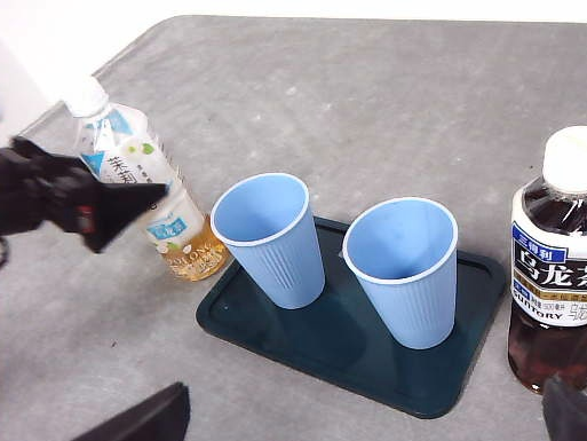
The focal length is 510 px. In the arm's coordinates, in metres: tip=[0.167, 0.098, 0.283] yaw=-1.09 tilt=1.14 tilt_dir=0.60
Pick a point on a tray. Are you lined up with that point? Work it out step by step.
Tray: at (335, 345)
Going straight down, the gripper lands: below the picture
Gap right in the picture ≈ -0.090 m
Gap up in the picture ≈ 0.197 m
Picture right, in the arm's axes = (cos(yaw), sin(yaw)) = (cos(-1.09), sin(-1.09)) = (0.462, -0.887)
Picture up, in the arm's axes = (-sin(yaw), cos(yaw)) = (0.887, 0.462)
Move = gap right · picture right + gap up · picture up = -0.090 · (0.462, -0.887) + 0.197 · (0.887, 0.462) = (0.133, 0.171) m
Target = tip + move = (0.167, 0.098) + (0.133, 0.171) = (0.300, 0.269) m
Distance to move = √(0.133² + 0.171²) = 0.217 m
Lined up (within 0.02 m)? 0.217 ≥ 0.02, so no
